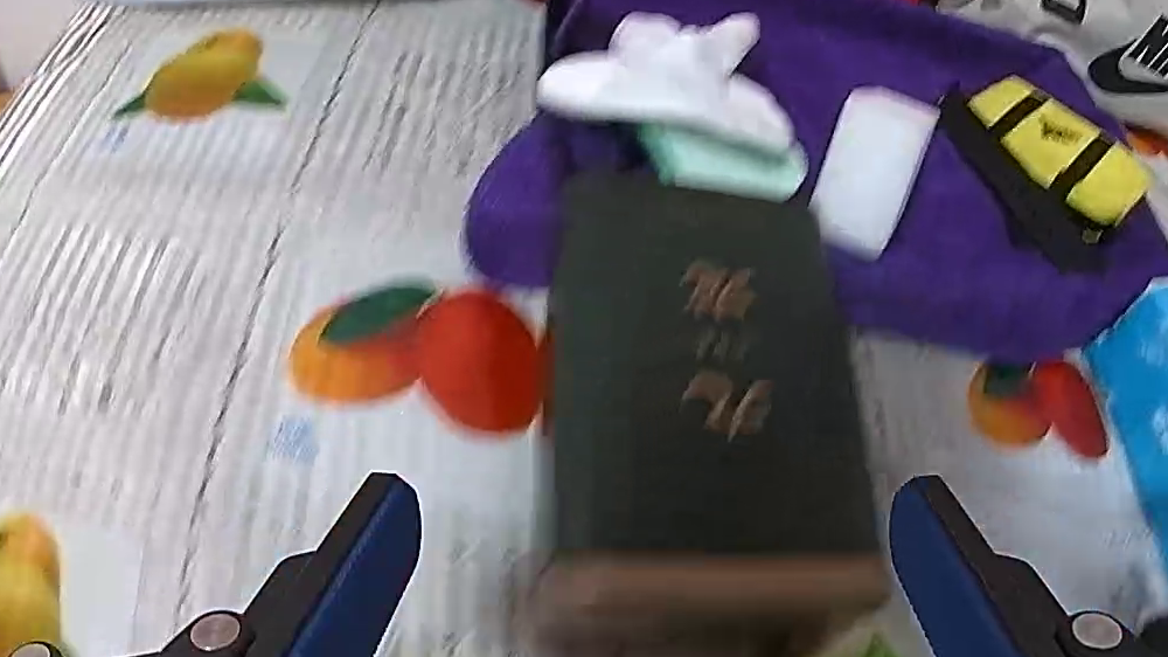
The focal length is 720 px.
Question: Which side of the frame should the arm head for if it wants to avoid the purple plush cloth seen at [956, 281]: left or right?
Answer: Left

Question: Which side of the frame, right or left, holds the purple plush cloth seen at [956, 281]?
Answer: Right

